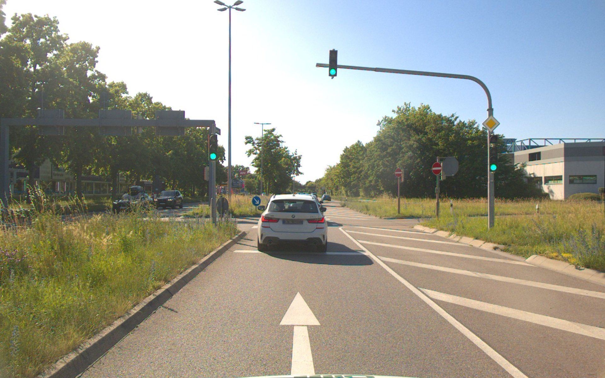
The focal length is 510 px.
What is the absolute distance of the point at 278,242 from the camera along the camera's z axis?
477 inches

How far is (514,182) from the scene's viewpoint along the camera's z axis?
6794 centimetres

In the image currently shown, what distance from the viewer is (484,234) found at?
16.4m

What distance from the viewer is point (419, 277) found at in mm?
9396

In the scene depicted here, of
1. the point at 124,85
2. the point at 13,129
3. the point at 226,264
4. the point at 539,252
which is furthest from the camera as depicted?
the point at 124,85

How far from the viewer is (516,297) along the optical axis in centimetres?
777

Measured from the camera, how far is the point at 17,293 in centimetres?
547

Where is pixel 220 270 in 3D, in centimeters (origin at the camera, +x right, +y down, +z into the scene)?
(-168, 155, 980)

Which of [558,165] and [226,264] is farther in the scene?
[558,165]

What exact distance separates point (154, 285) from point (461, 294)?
463 cm

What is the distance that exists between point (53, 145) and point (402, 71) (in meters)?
35.5

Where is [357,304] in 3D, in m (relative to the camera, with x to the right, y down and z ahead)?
(0.70, 1.56, 7.03)

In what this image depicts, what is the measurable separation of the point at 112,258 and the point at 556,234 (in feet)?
40.1

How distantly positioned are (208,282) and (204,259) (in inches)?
86.2

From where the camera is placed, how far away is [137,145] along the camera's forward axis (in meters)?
64.4

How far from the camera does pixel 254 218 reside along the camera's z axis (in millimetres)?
28962

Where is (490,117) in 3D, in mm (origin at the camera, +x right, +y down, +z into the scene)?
(6247, -2210, 17355)

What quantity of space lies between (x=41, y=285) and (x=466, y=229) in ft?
50.0

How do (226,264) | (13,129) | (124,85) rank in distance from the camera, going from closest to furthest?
(226,264)
(13,129)
(124,85)

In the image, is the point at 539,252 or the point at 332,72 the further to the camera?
the point at 332,72

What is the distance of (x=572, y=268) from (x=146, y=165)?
60505 millimetres

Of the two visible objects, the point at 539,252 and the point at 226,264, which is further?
the point at 539,252

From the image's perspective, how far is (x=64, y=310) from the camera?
5228 mm
